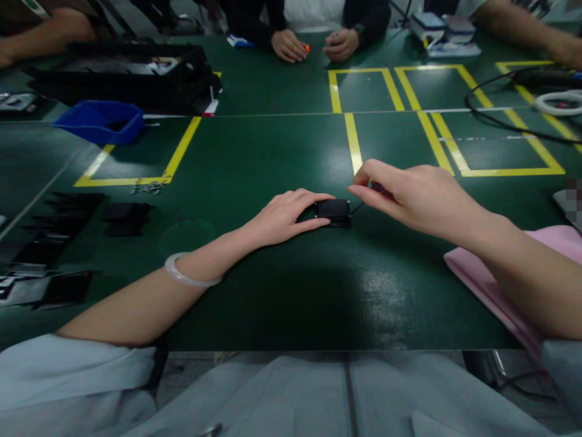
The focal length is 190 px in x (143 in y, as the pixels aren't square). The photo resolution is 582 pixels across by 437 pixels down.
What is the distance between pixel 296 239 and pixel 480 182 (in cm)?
36.3

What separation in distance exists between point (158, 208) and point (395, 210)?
0.393 m

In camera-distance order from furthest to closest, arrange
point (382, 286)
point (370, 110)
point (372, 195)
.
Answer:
point (370, 110) > point (382, 286) > point (372, 195)

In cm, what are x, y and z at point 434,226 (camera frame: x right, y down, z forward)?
(11.8, 0.9, 14.1)

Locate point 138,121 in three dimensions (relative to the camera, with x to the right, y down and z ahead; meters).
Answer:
(-0.333, -0.288, 0.496)

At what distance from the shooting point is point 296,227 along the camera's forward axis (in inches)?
10.88

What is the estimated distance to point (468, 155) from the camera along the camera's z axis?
0.340 m

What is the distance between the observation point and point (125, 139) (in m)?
0.493

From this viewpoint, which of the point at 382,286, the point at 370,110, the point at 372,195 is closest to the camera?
the point at 372,195

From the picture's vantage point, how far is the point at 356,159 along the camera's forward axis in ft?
1.237

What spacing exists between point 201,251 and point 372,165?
233 millimetres

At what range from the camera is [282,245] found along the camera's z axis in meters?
0.293

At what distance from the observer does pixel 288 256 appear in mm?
288

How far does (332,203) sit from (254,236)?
0.128 m

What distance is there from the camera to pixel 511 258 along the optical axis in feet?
0.423

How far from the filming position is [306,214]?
0.321 m

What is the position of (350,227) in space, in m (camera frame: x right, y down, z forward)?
(0.096, 0.018, 0.299)

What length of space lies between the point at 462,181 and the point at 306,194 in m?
0.295

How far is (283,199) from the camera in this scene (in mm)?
288

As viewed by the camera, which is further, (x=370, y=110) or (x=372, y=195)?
(x=370, y=110)

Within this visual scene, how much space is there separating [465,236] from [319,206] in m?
0.191

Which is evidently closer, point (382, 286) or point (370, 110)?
point (382, 286)
